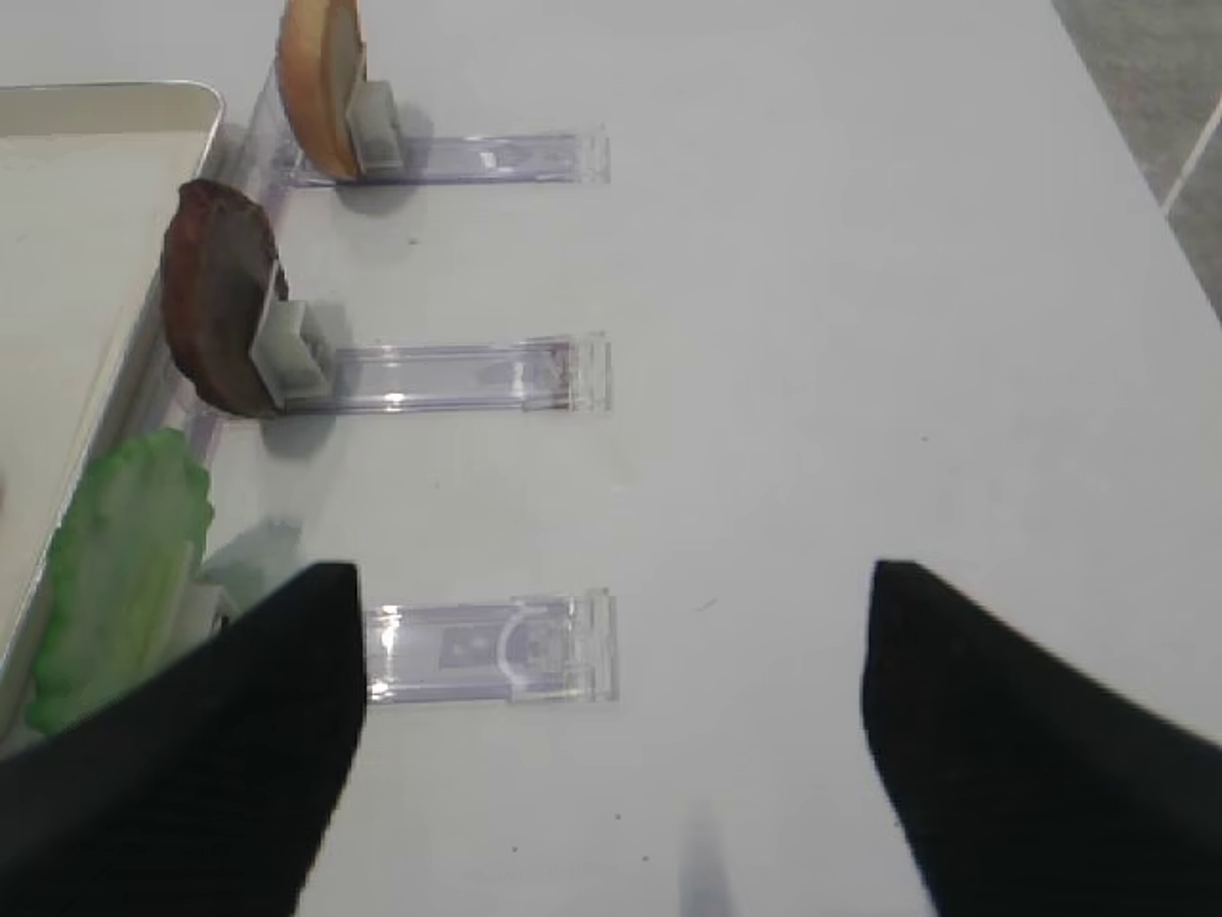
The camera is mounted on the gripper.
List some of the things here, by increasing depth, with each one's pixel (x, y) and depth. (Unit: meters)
1. clear plastic rail: [552, 648]; 0.331 m
2. toy burger bun: [220, 255]; 0.343 m
3. clear plastic rail: [566, 373]; 0.406 m
4. toy burger bun: [321, 48]; 0.409 m
5. white tray: [90, 176]; 0.491 m
6. clear plastic rail: [270, 161]; 0.495 m

